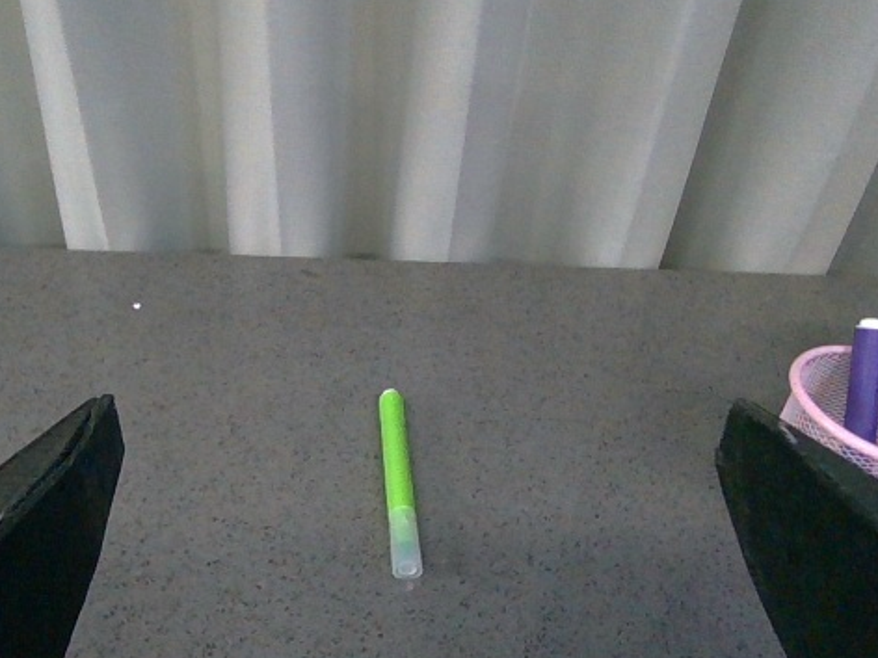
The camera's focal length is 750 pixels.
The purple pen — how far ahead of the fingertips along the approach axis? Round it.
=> 10 in
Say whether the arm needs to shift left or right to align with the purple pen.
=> right
